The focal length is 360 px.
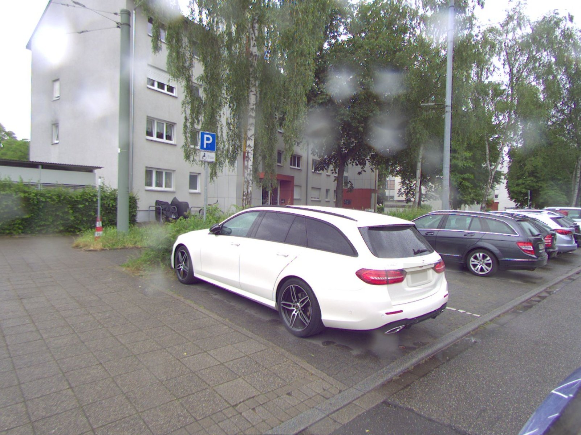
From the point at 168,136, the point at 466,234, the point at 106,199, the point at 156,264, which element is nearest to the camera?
the point at 156,264

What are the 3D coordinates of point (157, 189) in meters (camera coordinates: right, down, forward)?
(-7.37, -1.47, 19.55)

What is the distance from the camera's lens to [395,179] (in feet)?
210

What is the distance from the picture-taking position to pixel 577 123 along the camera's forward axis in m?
29.8

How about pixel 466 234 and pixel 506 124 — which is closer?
pixel 466 234

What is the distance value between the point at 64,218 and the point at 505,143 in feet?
102

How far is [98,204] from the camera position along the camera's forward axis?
12548 mm

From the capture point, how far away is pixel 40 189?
1227cm

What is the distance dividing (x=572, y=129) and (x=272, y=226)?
39.1 metres

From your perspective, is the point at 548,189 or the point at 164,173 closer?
the point at 164,173

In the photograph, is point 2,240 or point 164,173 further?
point 164,173

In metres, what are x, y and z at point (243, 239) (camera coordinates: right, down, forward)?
(-0.68, 0.30, 5.15)

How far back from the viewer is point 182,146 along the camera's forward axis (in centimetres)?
1187

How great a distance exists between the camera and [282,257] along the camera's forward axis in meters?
4.46

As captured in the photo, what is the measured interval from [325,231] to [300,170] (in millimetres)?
28781

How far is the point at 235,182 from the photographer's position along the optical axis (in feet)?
71.2

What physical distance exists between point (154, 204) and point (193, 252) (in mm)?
14589

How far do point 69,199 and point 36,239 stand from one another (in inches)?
78.0

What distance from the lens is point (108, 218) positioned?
12.9m

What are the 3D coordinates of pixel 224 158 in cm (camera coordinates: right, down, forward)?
(-255, -218, 1383)

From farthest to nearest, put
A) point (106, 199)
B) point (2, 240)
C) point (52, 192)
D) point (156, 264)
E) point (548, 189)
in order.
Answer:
1. point (548, 189)
2. point (106, 199)
3. point (52, 192)
4. point (2, 240)
5. point (156, 264)

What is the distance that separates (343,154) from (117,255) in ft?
63.2

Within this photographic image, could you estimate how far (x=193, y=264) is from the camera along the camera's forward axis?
613 cm
